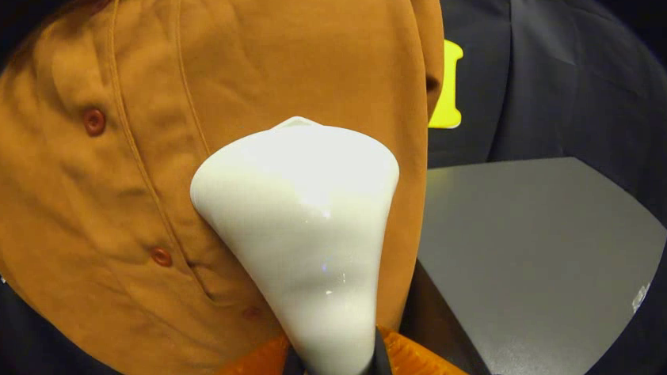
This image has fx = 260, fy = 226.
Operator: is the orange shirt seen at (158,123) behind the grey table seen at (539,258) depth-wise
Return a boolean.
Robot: false
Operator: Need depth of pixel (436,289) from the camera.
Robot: Roughly 0.168m.
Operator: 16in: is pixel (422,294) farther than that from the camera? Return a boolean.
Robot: false
